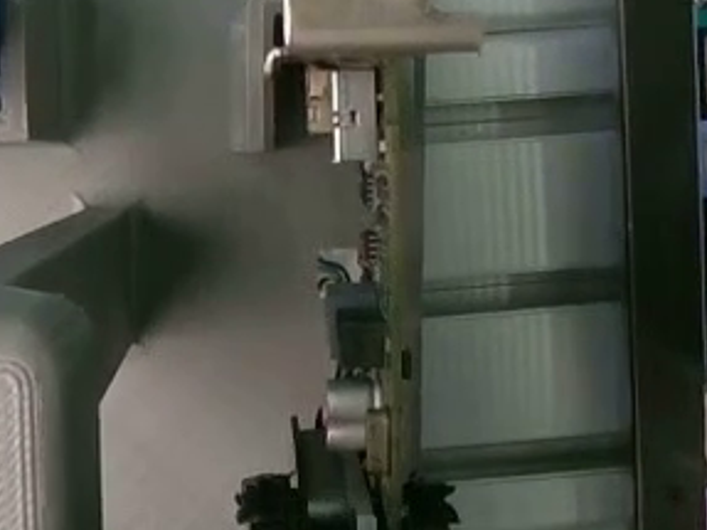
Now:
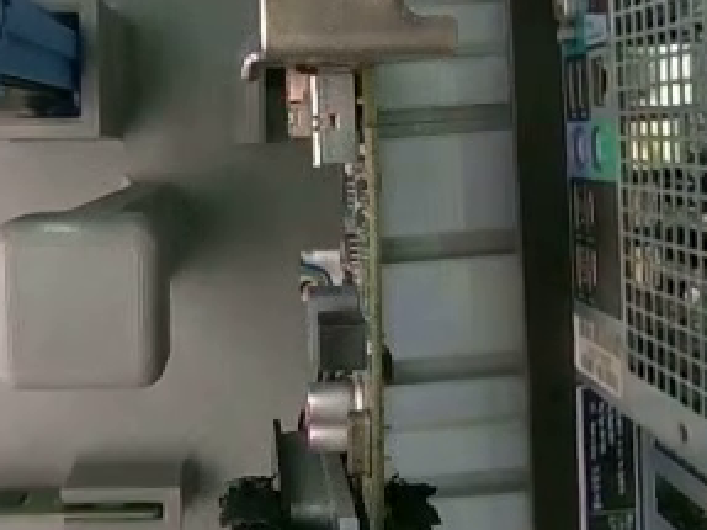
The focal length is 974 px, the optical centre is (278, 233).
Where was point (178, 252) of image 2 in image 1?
[152, 302]
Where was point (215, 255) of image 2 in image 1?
[204, 305]
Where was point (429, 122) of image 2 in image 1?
[500, 120]
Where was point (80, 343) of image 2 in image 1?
out of view
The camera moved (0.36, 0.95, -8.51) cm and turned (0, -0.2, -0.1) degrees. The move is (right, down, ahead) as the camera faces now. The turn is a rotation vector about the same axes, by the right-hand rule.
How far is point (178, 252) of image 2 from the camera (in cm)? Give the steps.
Match in image 1: (152, 302)
Lens distortion: small
Corrected for the turn = (152, 302) rotated by (0, 0.2, 0.1) degrees = (155, 302)
Shift in y = 302 - 252 = 50 px
Pixels from centre = 302 - 233 = 69 px
Depth = (focal length · move down - pixels from centre · move ahead) / shift = (974 · 0.95 - 69 · (-8.51)) / 50 = (925.3 - (-587.19)) / 50 = 1512.49 / 50 = 30.2 cm
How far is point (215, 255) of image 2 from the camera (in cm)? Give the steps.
Match in image 1: (204, 305)
Lens distortion: small
Corrected for the turn = (204, 305) rotated by (0, 0.2, 0.1) degrees = (207, 305)
Shift in y = 305 - 255 = 50 px
Pixels from centre = 305 - 233 = 72 px
Depth = (focal length · move down - pixels from centre · move ahead) / shift = (974 · 0.95 - 72 · (-8.51)) / 50 = (925.3 - (-612.72)) / 50 = 1538.02 / 50 = 30.8 cm
